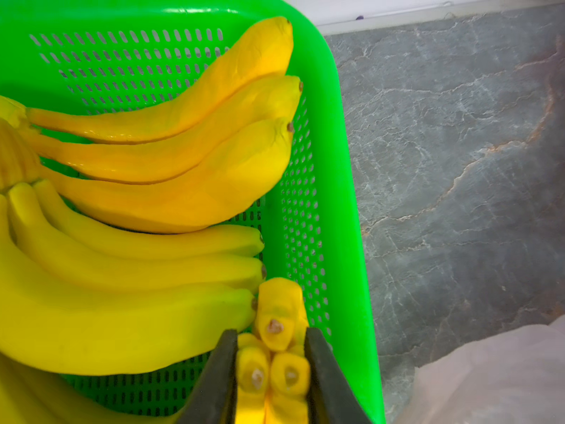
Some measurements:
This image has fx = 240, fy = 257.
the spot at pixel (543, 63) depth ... 28.8cm
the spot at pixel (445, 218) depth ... 24.0cm
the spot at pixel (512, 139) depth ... 26.4cm
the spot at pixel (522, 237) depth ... 24.4cm
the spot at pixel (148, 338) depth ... 10.7cm
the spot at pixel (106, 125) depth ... 15.6cm
